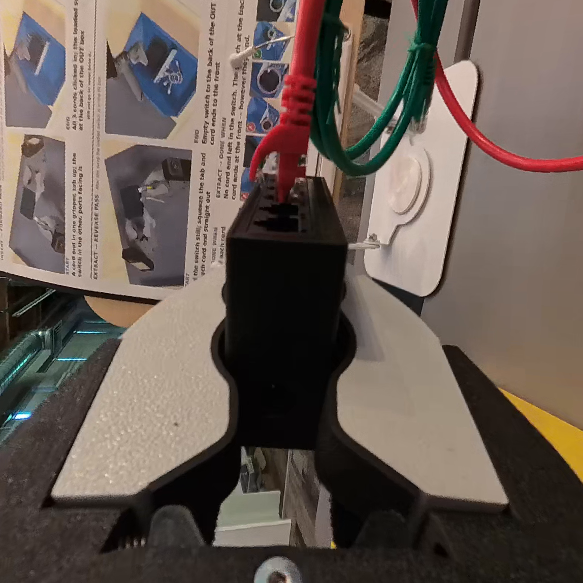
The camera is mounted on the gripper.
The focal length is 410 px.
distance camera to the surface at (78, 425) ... 7.2 centimetres
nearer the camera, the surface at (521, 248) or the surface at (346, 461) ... the surface at (346, 461)
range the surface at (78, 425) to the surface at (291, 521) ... 350.4 centimetres
